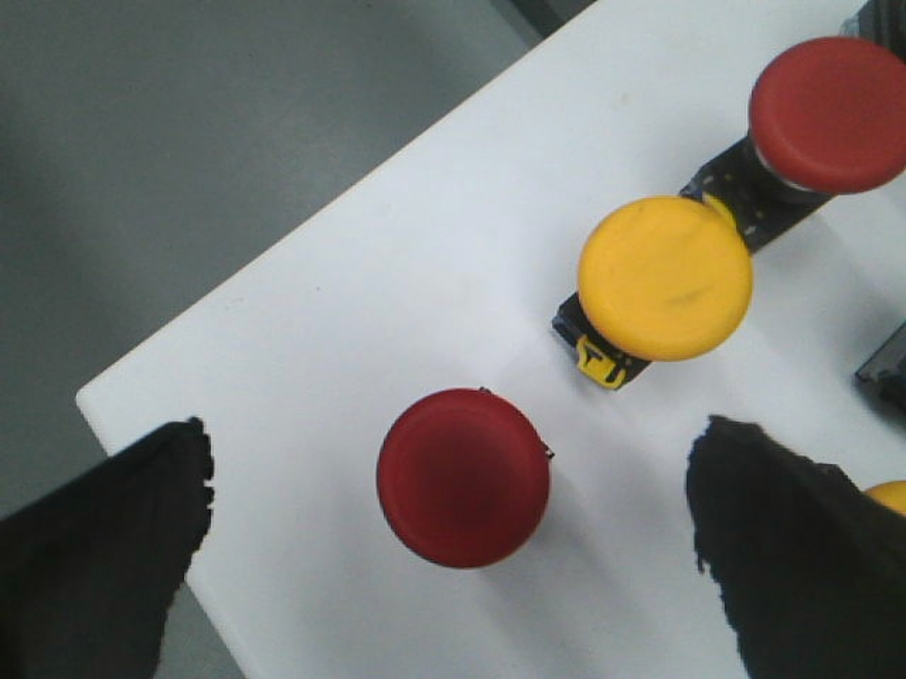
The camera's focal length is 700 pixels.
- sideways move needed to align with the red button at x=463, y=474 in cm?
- right by 0.3 centimetres
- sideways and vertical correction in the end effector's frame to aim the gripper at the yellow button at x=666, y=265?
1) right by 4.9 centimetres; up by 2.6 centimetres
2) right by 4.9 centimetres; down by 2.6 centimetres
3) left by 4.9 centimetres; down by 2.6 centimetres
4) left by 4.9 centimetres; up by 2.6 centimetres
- 1)
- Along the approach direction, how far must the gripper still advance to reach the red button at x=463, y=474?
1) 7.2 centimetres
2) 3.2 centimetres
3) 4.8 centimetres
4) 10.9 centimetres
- 2)
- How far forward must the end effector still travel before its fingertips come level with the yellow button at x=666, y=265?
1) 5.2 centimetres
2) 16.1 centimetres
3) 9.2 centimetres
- 1)
